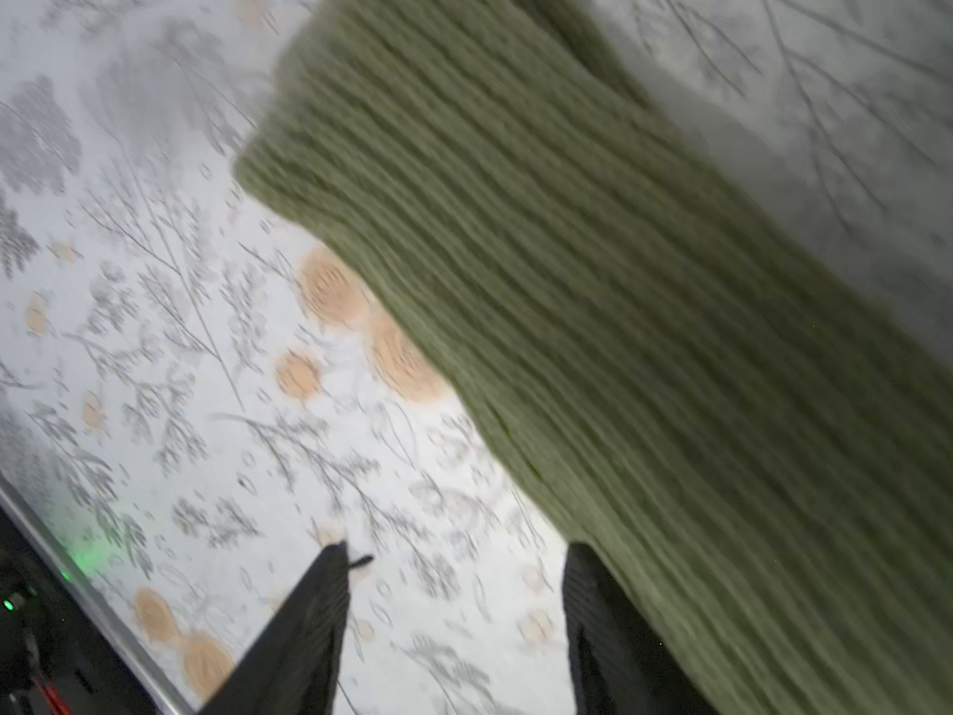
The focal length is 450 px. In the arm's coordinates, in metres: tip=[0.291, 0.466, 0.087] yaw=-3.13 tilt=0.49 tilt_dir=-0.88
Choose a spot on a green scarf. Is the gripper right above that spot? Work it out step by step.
Green scarf: at (499, 114)
Going straight down, the gripper lands at: (512, 461)
Gap right in the image ≈ -0.005 m
Gap up in the image ≈ 0.101 m
Image right, in the arm's axes = (cos(yaw), sin(yaw)) = (cos(-3.13), sin(-3.13)) = (-1.000, -0.012)
Image up, in the arm's axes = (-sin(yaw), cos(yaw)) = (0.012, -1.000)
Move = gap right · image right + gap up · image up = -0.005 · (-1.000, -0.012) + 0.101 · (0.012, -1.000) = (0.006, -0.101) m
Target = tip + move = (0.291, 0.466) + (0.006, -0.101) = (0.297, 0.365) m
Distance to move = √(0.006² + (-0.101)²) = 0.101 m
Lined up (within 0.02 m)? 0.101 ≥ 0.02, so no
